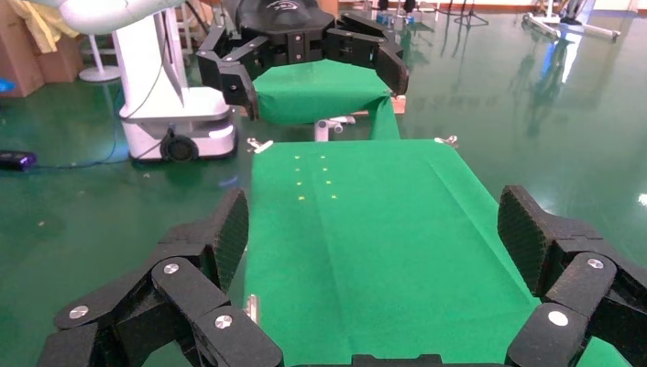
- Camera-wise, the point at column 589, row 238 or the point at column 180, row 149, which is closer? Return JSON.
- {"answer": "point at column 589, row 238"}
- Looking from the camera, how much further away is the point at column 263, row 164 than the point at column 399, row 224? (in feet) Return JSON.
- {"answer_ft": 0.6}
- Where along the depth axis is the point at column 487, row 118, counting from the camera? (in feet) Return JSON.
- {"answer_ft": 7.5}
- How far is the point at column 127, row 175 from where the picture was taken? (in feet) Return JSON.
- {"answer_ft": 5.8}
